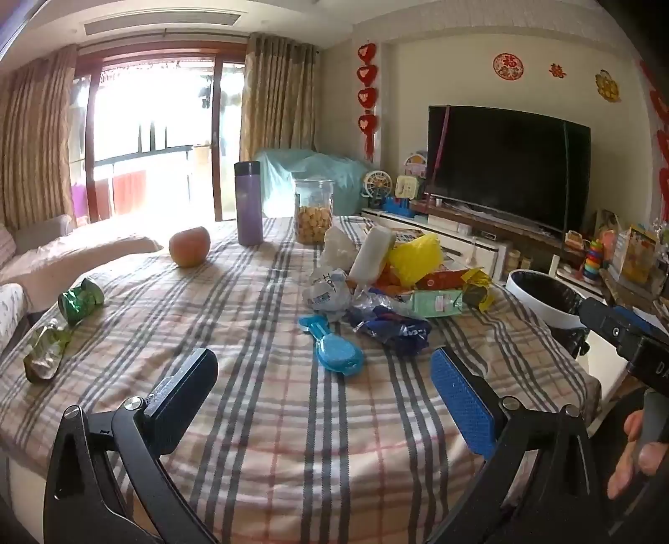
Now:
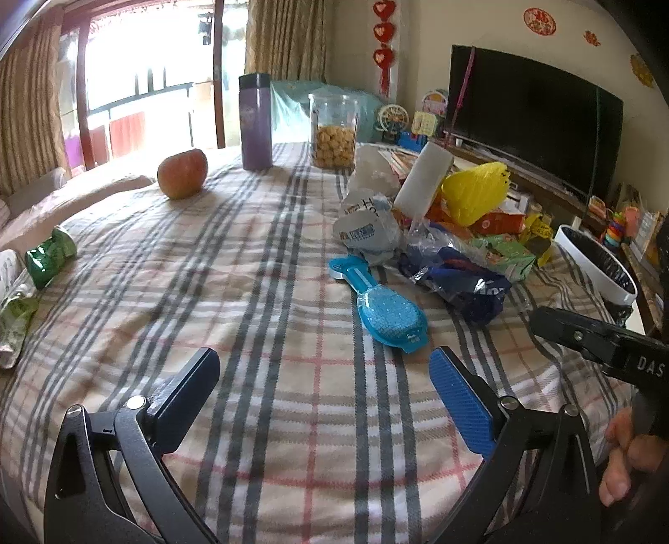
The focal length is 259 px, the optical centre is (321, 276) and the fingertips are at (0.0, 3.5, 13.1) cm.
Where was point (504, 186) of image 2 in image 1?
[438, 251]
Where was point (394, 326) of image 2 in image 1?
[337, 358]
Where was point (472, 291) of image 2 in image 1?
[398, 334]
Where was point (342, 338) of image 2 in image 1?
[304, 368]
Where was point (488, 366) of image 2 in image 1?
[411, 385]
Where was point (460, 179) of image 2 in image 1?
[398, 251]
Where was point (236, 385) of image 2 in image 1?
[233, 393]
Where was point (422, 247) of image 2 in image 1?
[362, 307]
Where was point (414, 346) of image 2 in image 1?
[351, 371]
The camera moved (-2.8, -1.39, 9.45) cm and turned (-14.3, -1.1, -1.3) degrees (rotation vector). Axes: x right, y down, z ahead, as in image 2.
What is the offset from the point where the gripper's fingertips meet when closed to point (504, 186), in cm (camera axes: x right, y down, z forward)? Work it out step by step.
Match in image 1: (438, 251)
Lens distortion: too large to triangulate
Depth by eye ≈ 20.5 cm
Right of the camera ≈ 18.9 cm
Down from the camera ≈ -9.2 cm
From the fingertips = (right, down, depth) - fingertips = (18.9, -9.2, 20.5) - (0.0, 3.5, 13.1) = (18.9, -12.7, 7.4) cm
Would closing now pinch that exact spot? no
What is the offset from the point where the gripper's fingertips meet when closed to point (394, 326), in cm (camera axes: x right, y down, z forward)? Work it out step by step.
Match in image 1: (337, 358)
Lens distortion: small
Without the rotation = (337, 358) rotated by (14.3, 1.1, 1.3) degrees = (340, 291)
Disparity in x = 340 - 394 = -54 px
Pixels from centre = 340 - 321 = 19 px
Depth = (focal length × move right - pixels from centre × move ahead) / disparity = (259 × (-2.8) - 19 × 9.45) / (-54) = (-725.2 - 179.55) / (-54) = -904.75 / (-54) = 16.8 cm
Right of the camera ≈ 5.0 cm
Down from the camera ≈ 3.4 cm
From the fingertips = (right, down, depth) - fingertips = (5.0, 3.4, 16.8) - (0.0, 3.5, 13.1) = (5.0, -0.1, 3.7) cm
Would closing now pinch that exact spot? no
